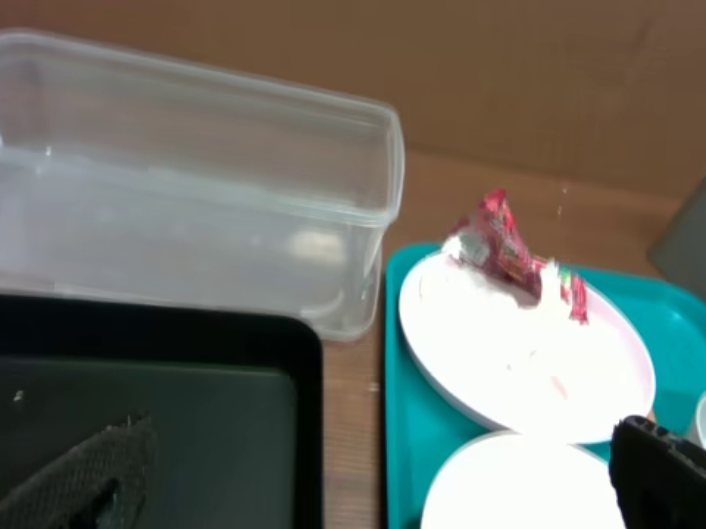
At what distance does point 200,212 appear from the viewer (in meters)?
0.275

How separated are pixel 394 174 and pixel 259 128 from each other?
0.553ft

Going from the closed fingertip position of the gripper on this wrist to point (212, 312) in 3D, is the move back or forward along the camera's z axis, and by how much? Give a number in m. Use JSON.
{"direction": "forward", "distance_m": 0.178}

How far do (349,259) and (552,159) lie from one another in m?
0.435

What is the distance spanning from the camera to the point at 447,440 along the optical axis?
277 millimetres

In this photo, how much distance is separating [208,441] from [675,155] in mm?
661

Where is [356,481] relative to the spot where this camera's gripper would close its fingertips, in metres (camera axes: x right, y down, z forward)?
(-0.003, 0.081, 0.158)

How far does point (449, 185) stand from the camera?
54.3 cm

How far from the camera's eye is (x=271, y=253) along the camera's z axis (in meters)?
0.302

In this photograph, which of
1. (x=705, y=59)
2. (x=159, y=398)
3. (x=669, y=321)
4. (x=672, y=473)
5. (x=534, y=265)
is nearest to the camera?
(x=672, y=473)

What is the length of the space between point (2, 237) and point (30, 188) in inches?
2.21

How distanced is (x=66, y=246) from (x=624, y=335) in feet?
1.286

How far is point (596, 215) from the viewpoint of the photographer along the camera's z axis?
0.552 metres

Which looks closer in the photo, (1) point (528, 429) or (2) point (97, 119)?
(1) point (528, 429)

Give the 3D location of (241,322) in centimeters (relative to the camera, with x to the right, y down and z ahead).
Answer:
(-6.3, 3.3, 27.7)

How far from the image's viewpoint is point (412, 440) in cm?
27.4

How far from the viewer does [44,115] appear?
0.426 meters

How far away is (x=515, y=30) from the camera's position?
1.711 ft

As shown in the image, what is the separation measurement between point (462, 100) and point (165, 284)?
0.416 metres

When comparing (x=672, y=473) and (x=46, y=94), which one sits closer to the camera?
(x=672, y=473)

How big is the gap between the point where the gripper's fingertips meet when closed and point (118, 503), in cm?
4.8

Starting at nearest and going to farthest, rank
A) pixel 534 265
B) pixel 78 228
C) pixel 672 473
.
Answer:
pixel 672 473 → pixel 78 228 → pixel 534 265

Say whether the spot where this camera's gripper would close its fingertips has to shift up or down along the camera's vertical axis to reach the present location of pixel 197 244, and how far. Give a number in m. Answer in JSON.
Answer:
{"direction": "up", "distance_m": 0.046}

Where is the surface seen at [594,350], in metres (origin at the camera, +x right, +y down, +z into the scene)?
(0.184, 0.066, 0.351)

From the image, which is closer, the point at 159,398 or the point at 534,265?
the point at 159,398

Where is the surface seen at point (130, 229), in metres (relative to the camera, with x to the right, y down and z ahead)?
(-0.133, -0.021, 0.295)

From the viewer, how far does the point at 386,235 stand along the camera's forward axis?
43.9cm
